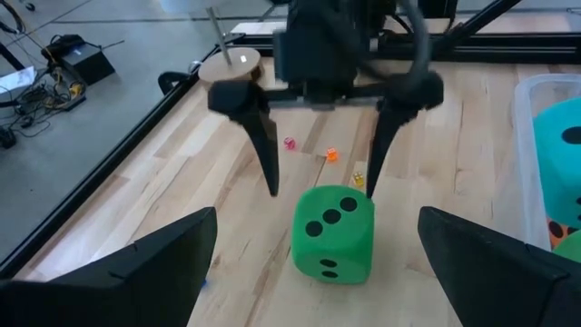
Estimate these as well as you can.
Determine whether the green die @ (336,209) is narrower than 200 millimetres.
yes

Find the distance between the green die @ (336,209) and the teal die @ (557,122). Use millimetres. Use a full sentence.
A straight line from the green die @ (336,209) to the teal die @ (557,122) would be 190 millimetres long.

